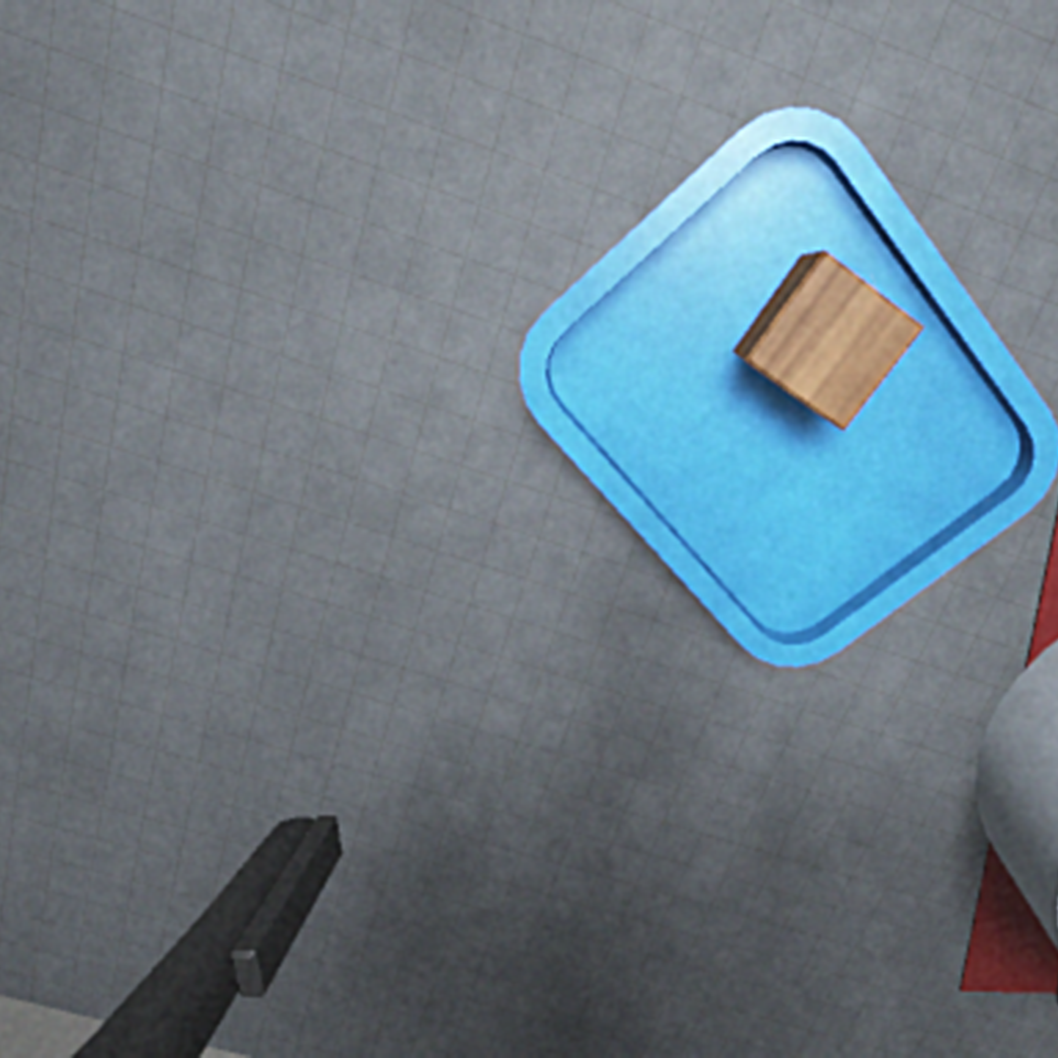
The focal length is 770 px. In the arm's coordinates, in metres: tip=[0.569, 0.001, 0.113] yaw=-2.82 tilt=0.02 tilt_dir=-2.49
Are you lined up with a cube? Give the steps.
Cube: pixel (827, 337)
Where the gripper would land: (687, 535)
Gap right in the image ≈ 0.028 m
Gap up in the image ≈ 0.053 m
Image right, in the arm's axes = (cos(yaw), sin(yaw)) = (cos(-2.82), sin(-2.82)) = (-0.949, -0.316)
Image up, in the arm's axes = (-sin(yaw), cos(yaw)) = (0.316, -0.949)
Move = gap right × image right + gap up × image up = 0.028 × (-0.949, -0.316) + 0.053 × (0.316, -0.949) = (-0.010, -0.059) m
Goal = tip + move = (0.569, 0.001) + (-0.010, -0.059) = (0.559, -0.058) m
Distance to move = √((-0.010)² + (-0.059)²) = 0.060 m
Lined up (within 0.02 m)? 0.060 ≥ 0.02, so no
